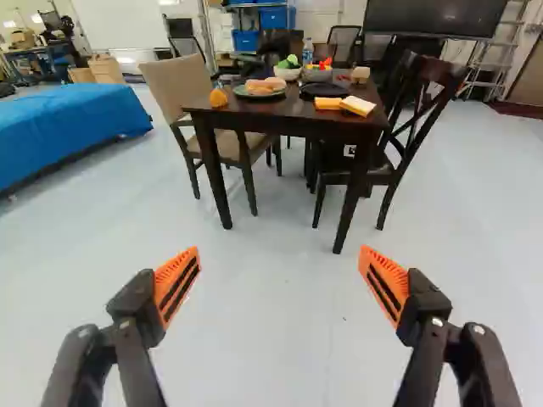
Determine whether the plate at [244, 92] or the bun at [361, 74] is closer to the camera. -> the plate
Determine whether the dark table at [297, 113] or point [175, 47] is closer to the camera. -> the dark table at [297, 113]
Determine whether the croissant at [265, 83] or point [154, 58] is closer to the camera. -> the croissant at [265, 83]
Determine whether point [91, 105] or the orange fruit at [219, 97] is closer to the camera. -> the orange fruit at [219, 97]
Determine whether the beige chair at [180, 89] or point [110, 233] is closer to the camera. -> the beige chair at [180, 89]
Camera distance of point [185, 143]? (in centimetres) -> 118.6 cm
